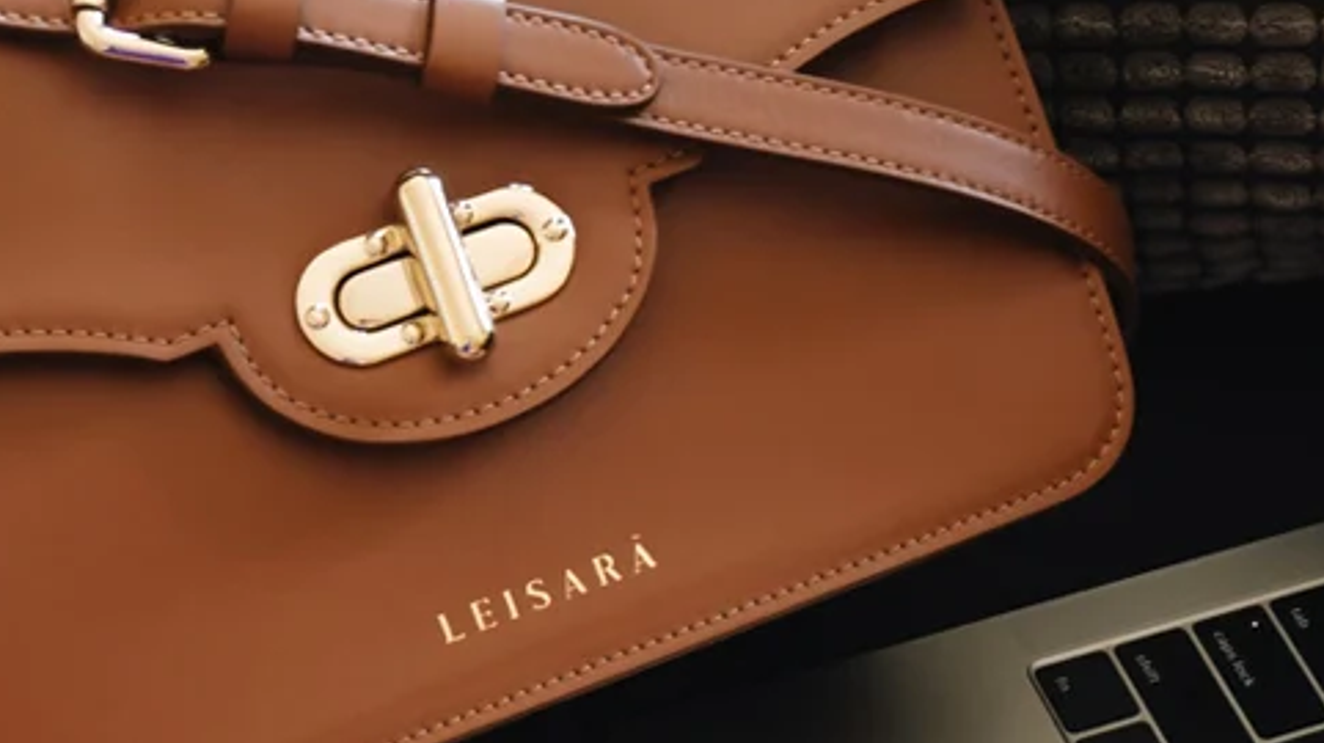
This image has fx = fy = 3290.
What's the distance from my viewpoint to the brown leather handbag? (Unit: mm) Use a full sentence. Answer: The brown leather handbag appears at a camera distance of 599 millimeters.
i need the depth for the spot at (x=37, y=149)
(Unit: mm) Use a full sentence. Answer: Seen from the camera, the spot at (x=37, y=149) lies at a depth of 588 millimeters.
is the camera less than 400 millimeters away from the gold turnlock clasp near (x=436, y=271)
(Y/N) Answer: N
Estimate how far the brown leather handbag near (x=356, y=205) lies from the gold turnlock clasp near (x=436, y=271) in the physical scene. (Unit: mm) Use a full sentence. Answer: The Euclidean distance from the gold turnlock clasp near (x=436, y=271) to the brown leather handbag near (x=356, y=205) measures 21 millimeters.
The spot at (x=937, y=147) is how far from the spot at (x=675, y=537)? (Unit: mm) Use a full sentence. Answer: Between the spot at (x=675, y=537) and the spot at (x=937, y=147), the distance is 88 millimeters.
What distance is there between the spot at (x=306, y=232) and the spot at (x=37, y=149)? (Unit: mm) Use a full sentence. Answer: The spot at (x=37, y=149) lies at a distance from the spot at (x=306, y=232) of about 50 millimeters.
